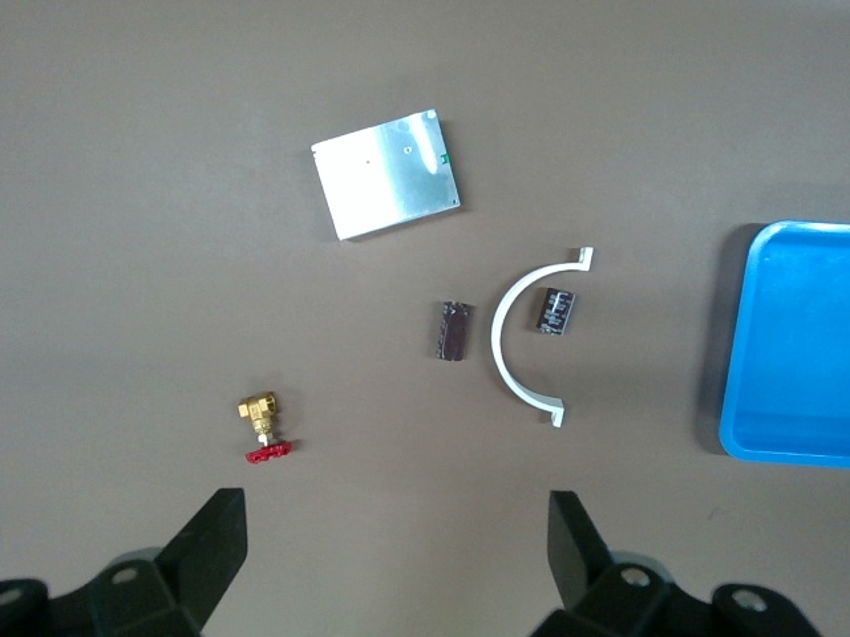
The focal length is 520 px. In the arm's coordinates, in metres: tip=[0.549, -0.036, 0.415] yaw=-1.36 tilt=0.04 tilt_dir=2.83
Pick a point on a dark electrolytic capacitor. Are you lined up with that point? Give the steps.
Dark electrolytic capacitor: at (555, 308)
Going straight down, the gripper lands at: (428, 332)
Offset right in the image ≈ 0.136 m
Offset up in the image ≈ 0.027 m
Image right, in the arm's axes = (cos(yaw), sin(yaw)) = (cos(-1.36), sin(-1.36)) = (0.209, -0.978)
Image up, in the arm's axes = (-sin(yaw), cos(yaw)) = (0.978, 0.209)
Move = offset right * image right + offset up * image up = 0.136 * (0.209, -0.978) + 0.027 * (0.978, 0.209) = (0.055, -0.127) m
Target = tip + move = (0.549, -0.036) + (0.055, -0.127) = (0.604, -0.163) m
Length of the move = sqrt(0.055^2 + (-0.127)^2) = 0.138 m
Lined up (within 0.02 m)? 0.138 >= 0.02, so no
